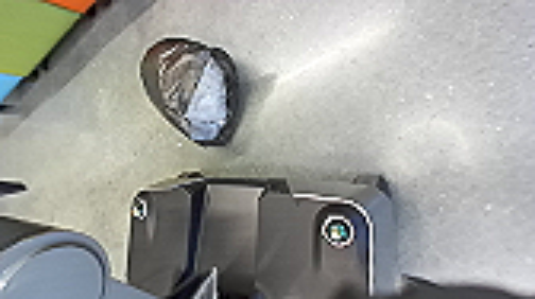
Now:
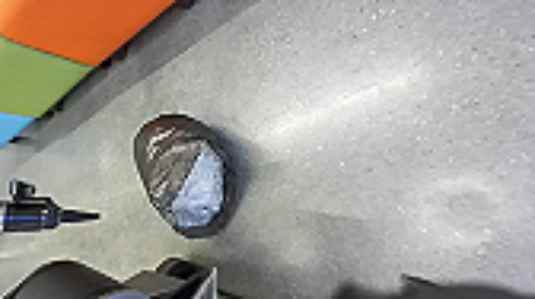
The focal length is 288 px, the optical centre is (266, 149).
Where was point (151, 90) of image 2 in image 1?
[142, 31]
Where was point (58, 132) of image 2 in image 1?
[47, 91]
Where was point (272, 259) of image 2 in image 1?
[277, 155]
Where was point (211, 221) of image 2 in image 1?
[218, 134]
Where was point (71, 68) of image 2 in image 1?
[59, 14]
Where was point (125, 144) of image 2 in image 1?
[123, 87]
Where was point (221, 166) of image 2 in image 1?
[224, 81]
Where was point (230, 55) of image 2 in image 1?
out of view
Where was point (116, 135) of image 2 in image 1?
[111, 81]
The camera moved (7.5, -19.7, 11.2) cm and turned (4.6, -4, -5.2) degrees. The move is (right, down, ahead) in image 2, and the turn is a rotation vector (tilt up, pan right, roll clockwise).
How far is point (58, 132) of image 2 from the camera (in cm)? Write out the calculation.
Same point in image 1: (47, 91)
Lens distortion: small
With the camera's turn undone = (47, 91) rotated by (-4.6, 4, 5.2) degrees = (85, 99)
Parallax in y = 99 - 132 = -33 px
Pixels from centre = 99 - 149 = -50 px
Depth = (focal length × move down - pixels from centre × move ahead) / parallax = (288 × (-19.7) - (-50) × 11.2) / (-33) = (-5673.6 - (-560)) / (-33) = -5113.6 / (-33) = 155.0 cm
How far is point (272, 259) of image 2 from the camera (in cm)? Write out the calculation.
Same point in image 1: (277, 155)
Lens distortion: small
With the camera's turn undone = (277, 155) rotated by (-4.6, 4, 5.2) degrees = (296, 180)
Parallax in y = 180 - 259 = -79 px
Pixels from centre = 180 - 149 = 31 px
Depth = (focal length × move down - pixels from centre × move ahead) / parallax = (288 × (-19.7) - 31 × 11.2) / (-79) = (-5673.6 - 347.2) / (-79) = -6020.8 / (-79) = 76.2 cm
